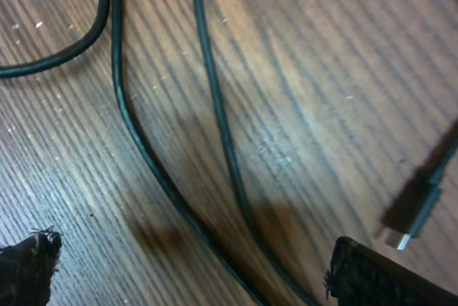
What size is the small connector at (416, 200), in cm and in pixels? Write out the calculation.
Actual size: about 3.5 cm
Opposite edges: (388, 244), (435, 174)
Size in pixels = sqrt((435 - 388)^2 + (244 - 174)^2) = 84 px
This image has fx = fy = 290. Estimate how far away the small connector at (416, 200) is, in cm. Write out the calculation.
Depth = focal length * actual size / size in pixels = 290 * 3.5 / 84 = 12.1 cm
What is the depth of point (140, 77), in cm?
12.6
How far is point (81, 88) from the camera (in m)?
0.127
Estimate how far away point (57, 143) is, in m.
0.128
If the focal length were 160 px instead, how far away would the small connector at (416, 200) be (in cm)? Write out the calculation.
Depth = focal length * actual size / size in pixels = 160 * 3.5 / 84 = 6.7 cm
